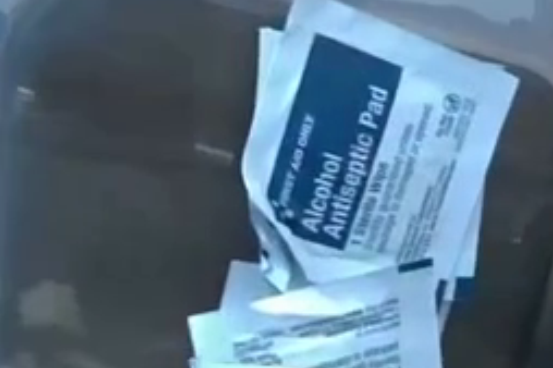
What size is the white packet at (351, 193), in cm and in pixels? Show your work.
Real size ≈ 5.3 cm
Opposite edges: (321, 282), (407, 33)
Size in the image = √((407 − 321)² + (282 − 33)²) = 263 px
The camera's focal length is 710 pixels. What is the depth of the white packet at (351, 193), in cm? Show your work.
Distance = focal length × real size / size in the image = 710 × 5.3 / 263 = 14.3 cm
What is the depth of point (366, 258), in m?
0.15
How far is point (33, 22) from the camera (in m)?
0.13
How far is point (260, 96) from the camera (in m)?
0.14
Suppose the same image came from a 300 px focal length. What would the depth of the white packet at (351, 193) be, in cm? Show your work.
Distance = focal length × real size / size in the image = 300 × 5.3 / 263 = 6.0 cm
